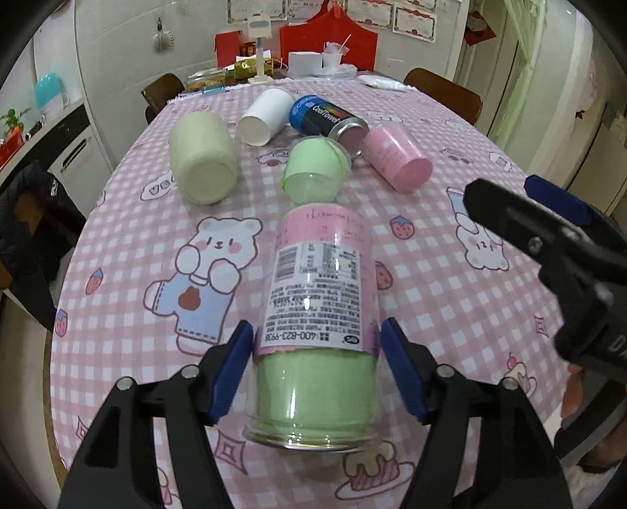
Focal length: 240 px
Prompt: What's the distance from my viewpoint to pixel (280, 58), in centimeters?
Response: 76.5 cm from the camera.

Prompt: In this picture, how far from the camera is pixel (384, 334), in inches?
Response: Depth: 4.4 in.

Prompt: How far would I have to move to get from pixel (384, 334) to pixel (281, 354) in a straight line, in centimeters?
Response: Looks like 5.1 cm.

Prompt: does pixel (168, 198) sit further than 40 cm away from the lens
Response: nope

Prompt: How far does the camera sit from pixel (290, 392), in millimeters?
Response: Around 88 mm.

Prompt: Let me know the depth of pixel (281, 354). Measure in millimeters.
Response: The depth is 98 mm.

